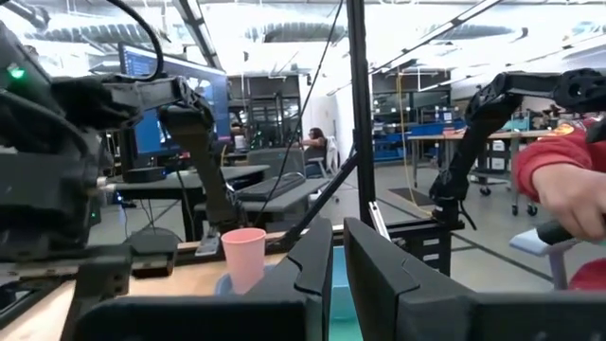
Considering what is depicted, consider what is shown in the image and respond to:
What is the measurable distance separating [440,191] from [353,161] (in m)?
0.284

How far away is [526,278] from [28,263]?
281.9cm

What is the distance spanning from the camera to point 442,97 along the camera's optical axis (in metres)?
5.645

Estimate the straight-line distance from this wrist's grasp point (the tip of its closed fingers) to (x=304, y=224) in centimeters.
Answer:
69.1

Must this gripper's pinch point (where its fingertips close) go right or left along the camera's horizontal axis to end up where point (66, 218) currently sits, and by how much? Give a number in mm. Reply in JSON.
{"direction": "left", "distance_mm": 177}

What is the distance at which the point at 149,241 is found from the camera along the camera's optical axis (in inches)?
9.59

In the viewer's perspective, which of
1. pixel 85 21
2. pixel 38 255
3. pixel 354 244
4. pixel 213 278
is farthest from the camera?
pixel 85 21

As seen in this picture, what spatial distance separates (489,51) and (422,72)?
3.765 ft

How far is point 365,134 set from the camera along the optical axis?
784mm

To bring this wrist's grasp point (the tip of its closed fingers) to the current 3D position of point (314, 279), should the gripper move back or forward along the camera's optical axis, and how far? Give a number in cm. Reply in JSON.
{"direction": "back", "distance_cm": 4.5}

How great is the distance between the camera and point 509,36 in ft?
17.353

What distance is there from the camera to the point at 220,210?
73.4cm

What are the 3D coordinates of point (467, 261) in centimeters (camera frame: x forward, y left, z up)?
(259.4, -137.7, -75.4)

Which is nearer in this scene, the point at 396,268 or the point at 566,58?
the point at 396,268

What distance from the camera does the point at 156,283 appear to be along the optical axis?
65.2 centimetres

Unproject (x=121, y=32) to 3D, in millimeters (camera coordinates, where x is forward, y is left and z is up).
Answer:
(4182, 2534, 1939)

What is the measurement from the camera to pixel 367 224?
0.813 meters

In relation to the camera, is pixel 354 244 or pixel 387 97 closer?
pixel 354 244

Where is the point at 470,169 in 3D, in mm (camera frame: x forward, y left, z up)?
(813, -438, 12)

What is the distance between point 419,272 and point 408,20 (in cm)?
532.2

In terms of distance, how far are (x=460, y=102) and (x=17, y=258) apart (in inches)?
247.41

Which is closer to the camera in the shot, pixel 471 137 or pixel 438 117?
pixel 471 137

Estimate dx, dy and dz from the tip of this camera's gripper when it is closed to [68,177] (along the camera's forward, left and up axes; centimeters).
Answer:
(10.2, 17.5, 1.6)

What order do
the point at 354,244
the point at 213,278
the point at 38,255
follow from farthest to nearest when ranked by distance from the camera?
1. the point at 213,278
2. the point at 38,255
3. the point at 354,244

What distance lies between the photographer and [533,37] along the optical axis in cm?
527.7

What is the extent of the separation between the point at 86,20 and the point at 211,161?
477.4 centimetres

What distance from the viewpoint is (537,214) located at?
12.030ft
